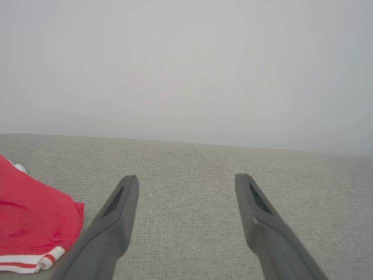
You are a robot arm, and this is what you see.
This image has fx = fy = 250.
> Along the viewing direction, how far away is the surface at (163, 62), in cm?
Estimated at 49.2 cm.
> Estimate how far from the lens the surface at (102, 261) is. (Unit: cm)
Around 6.8 cm.
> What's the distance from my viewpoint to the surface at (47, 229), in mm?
Around 213 mm.
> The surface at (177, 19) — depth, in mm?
Close to 458 mm.
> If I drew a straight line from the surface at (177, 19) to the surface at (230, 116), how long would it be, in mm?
Straight line: 233 mm.
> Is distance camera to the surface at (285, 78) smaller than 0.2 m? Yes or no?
No.
